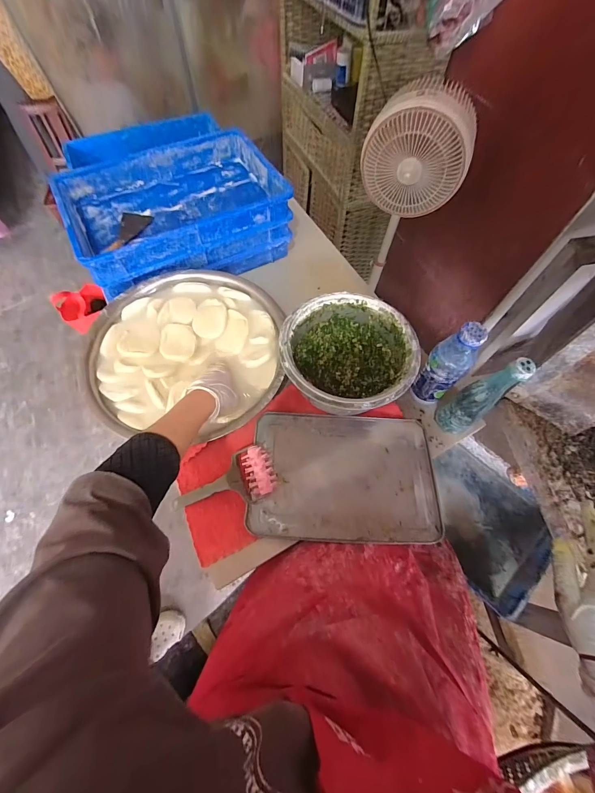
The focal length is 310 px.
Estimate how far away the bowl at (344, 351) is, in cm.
61.7
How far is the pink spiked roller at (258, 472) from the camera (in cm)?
56.3
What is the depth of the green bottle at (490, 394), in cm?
53.5
